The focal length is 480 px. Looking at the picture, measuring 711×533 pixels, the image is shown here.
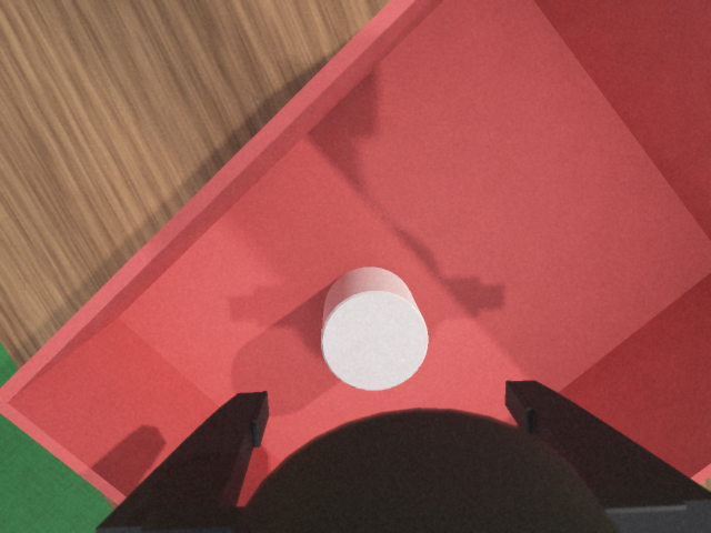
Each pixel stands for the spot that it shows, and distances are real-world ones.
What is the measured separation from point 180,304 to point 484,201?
5.84 inches

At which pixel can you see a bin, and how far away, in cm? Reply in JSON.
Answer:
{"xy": [447, 191], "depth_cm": 21.4}

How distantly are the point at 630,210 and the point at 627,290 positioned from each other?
3.9cm

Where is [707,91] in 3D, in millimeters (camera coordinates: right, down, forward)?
(113, -56, 153)

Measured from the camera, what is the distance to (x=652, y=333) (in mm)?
225

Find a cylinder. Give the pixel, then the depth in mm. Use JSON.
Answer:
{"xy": [372, 330], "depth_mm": 187}

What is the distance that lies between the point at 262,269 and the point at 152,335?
0.205 feet

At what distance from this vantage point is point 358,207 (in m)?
0.214

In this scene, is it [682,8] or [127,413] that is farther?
[127,413]

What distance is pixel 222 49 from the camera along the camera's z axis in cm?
20.0

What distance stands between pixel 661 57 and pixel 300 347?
183mm

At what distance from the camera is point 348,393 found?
237mm

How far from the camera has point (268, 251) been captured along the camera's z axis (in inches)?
8.58

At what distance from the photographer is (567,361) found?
236mm

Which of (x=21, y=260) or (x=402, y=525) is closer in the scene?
(x=402, y=525)

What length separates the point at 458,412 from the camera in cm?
7.5

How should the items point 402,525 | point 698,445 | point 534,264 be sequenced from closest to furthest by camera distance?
point 402,525, point 698,445, point 534,264

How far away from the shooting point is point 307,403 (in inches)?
9.34

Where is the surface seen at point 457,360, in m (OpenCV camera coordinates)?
(0.050, 0.046, 0.234)
